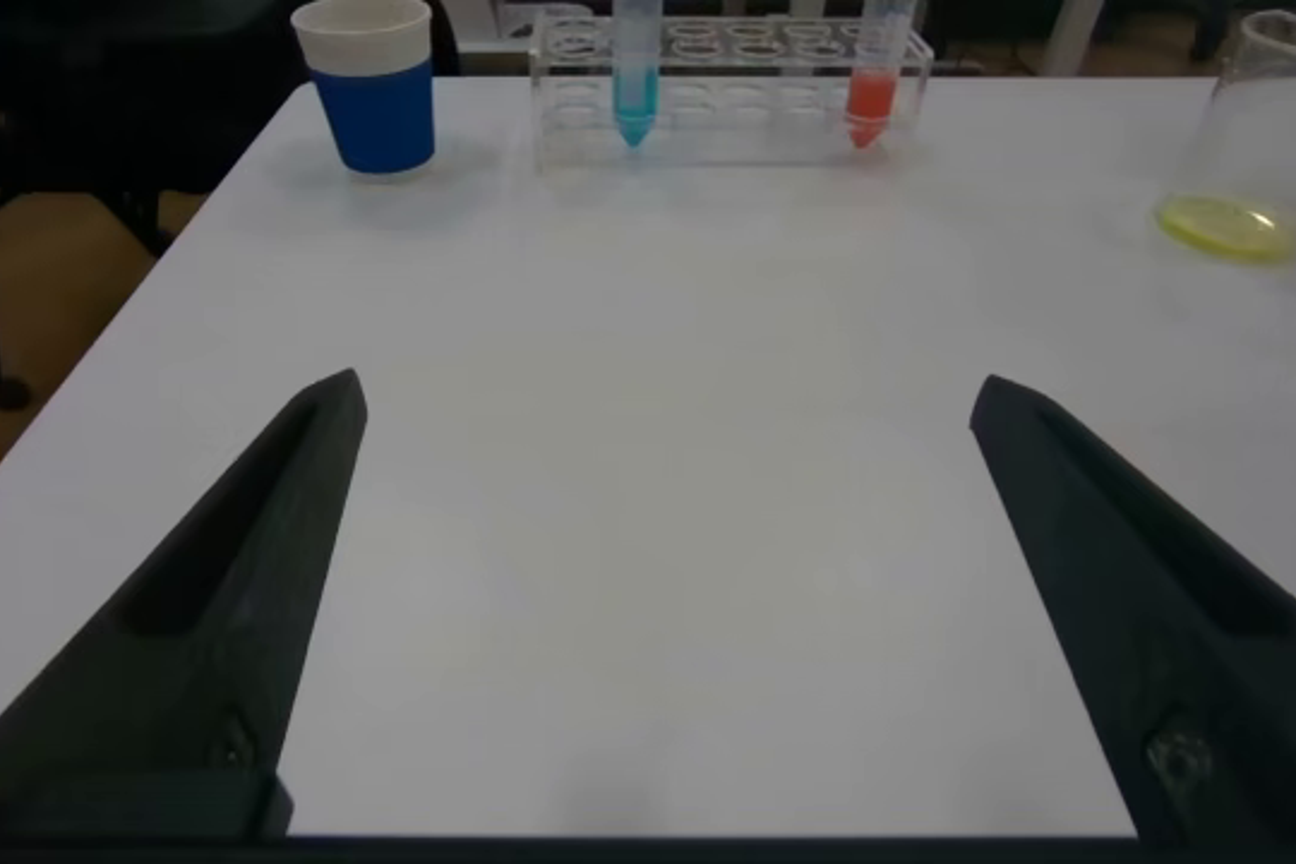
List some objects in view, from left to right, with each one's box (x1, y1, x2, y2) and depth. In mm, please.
blue paper cup: [290, 0, 434, 180], 423 mm
clear test tube rack: [530, 14, 934, 168], 581 mm
test tube: [612, 0, 662, 149], 478 mm
test tube: [847, 0, 917, 149], 448 mm

